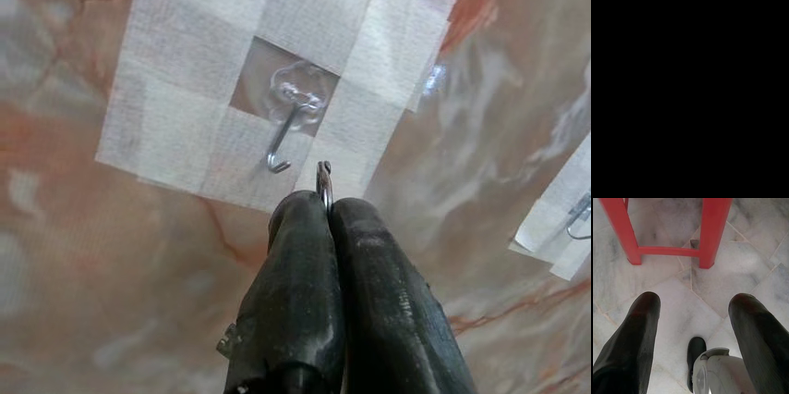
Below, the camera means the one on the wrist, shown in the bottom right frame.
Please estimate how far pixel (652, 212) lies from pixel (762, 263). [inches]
19 inches

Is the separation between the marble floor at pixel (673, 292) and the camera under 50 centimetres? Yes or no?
no

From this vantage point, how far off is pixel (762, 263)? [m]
0.68 metres

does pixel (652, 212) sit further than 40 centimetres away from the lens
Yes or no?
yes

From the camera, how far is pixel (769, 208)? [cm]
71 centimetres

